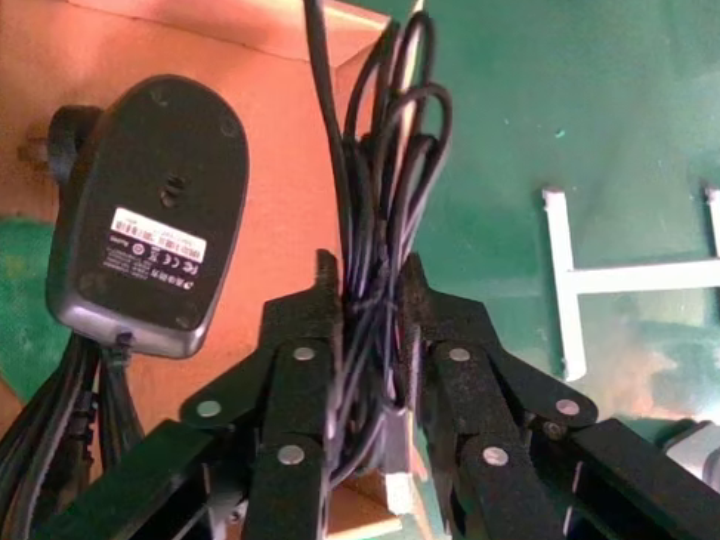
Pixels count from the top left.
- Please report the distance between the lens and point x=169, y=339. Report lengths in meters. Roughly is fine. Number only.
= 0.20
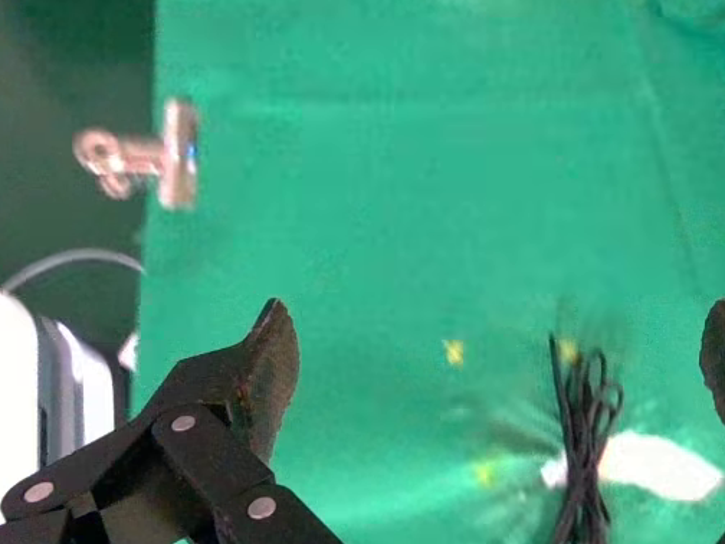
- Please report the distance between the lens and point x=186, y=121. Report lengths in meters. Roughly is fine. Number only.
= 0.40
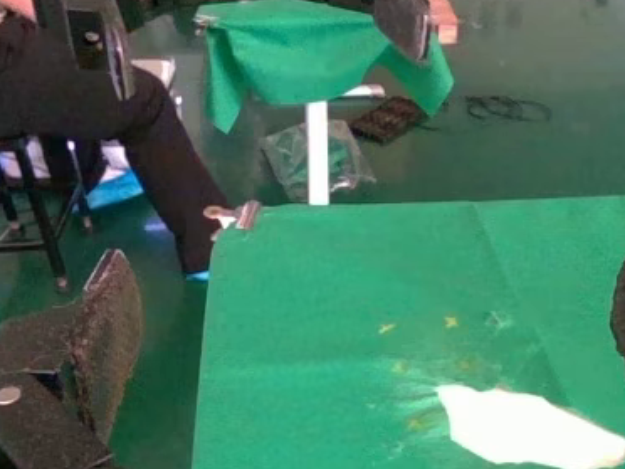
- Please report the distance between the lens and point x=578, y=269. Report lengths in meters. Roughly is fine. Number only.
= 0.81
